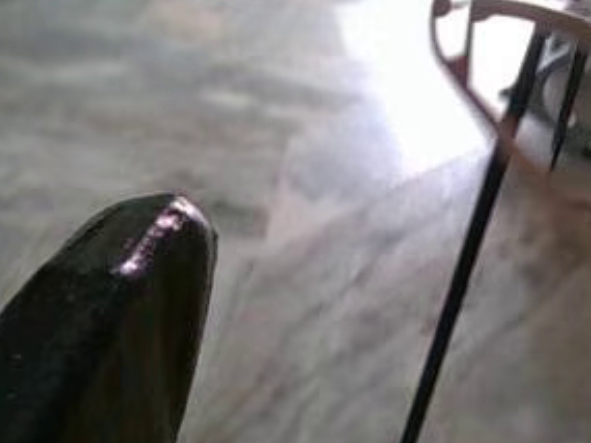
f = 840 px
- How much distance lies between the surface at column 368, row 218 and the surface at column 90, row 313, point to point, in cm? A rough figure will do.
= 123
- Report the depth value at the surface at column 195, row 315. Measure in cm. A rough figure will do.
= 10
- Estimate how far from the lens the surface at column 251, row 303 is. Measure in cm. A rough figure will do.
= 114
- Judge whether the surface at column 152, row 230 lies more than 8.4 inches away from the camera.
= nope
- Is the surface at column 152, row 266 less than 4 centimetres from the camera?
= nope
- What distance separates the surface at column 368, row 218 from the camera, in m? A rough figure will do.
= 1.29
